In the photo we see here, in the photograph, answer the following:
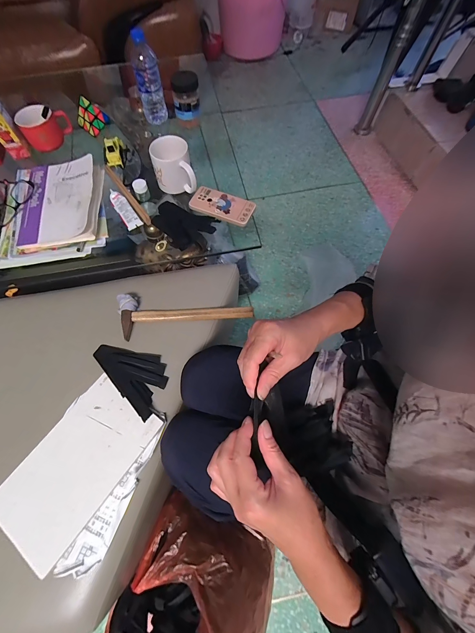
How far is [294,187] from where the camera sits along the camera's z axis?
1.333m

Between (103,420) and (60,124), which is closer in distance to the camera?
(103,420)

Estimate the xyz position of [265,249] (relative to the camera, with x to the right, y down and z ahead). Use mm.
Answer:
(111, -286, 1134)

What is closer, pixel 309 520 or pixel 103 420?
pixel 309 520

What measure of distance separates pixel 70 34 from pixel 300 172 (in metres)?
1.176

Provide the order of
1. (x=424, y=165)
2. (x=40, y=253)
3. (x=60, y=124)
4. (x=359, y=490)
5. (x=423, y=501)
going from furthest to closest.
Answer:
1. (x=424, y=165)
2. (x=60, y=124)
3. (x=40, y=253)
4. (x=359, y=490)
5. (x=423, y=501)

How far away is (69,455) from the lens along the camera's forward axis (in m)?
0.439

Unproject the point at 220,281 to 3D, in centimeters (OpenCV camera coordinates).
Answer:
(-4.8, -8.6, 64.8)

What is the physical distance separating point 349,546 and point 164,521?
1.417 feet

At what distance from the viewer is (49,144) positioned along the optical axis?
2.342 feet

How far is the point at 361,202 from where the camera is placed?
1300mm

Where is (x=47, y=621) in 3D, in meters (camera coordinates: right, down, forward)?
(-0.302, 0.483, 0.377)

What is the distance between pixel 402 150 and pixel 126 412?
1.643m

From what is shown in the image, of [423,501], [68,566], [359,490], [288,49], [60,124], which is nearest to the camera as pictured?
[423,501]

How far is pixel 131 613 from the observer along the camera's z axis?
1.749 ft

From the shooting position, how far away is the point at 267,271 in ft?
3.562

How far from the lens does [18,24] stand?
107.8cm

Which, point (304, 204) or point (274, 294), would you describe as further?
point (304, 204)

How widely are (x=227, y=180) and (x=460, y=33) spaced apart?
123.8 centimetres

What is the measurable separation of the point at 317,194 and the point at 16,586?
1588 mm

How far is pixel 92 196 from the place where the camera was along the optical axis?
0.614 metres

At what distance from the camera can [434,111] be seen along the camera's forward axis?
1.346m

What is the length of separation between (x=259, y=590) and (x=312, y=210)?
133.7 centimetres
